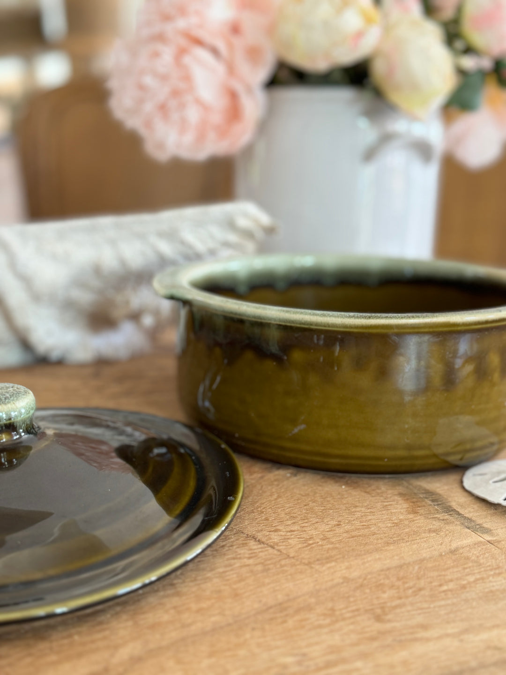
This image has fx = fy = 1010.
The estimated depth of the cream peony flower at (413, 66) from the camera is 71.6 cm.
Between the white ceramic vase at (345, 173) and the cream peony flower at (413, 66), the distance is 10.7 cm.
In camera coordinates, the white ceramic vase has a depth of 79.2 cm.
